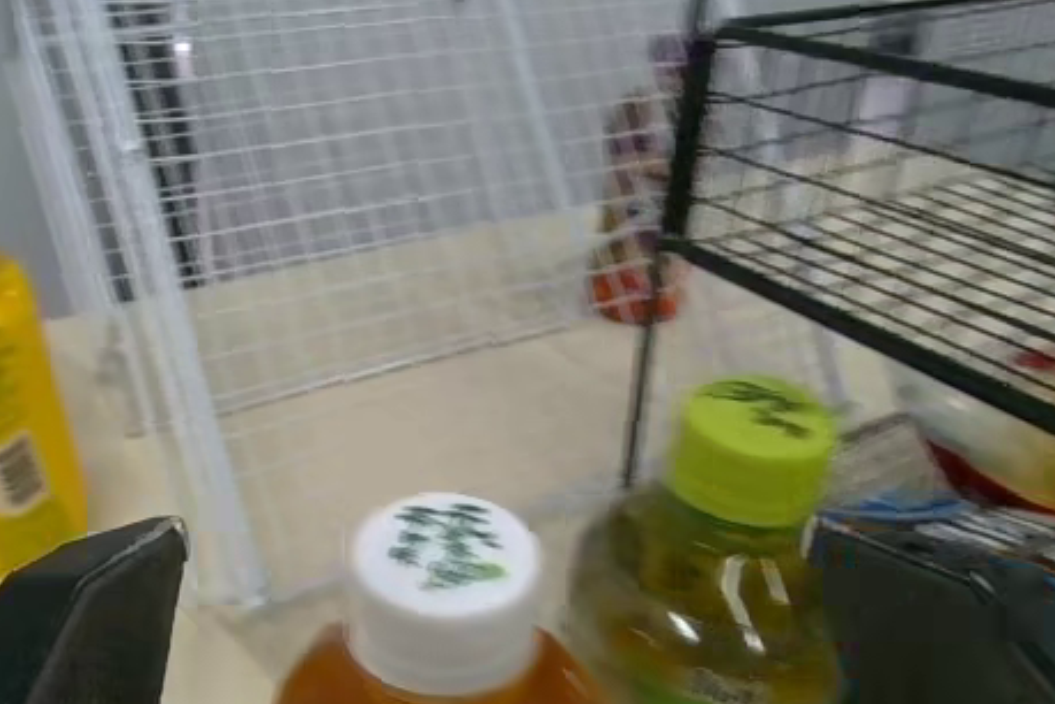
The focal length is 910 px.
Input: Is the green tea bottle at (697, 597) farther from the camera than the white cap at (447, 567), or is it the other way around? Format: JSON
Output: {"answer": "green tea bottle"}
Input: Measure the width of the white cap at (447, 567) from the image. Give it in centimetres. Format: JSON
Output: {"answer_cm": 2.7}
